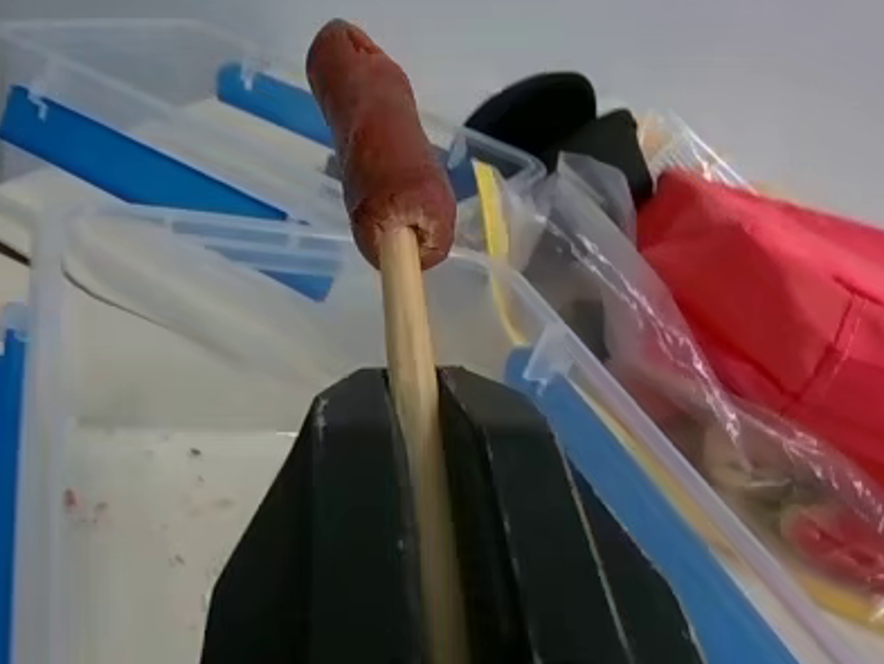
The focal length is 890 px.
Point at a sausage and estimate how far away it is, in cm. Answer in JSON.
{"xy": [397, 183], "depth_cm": 12.0}
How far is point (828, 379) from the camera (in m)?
0.279
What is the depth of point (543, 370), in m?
0.268
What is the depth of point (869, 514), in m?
0.282
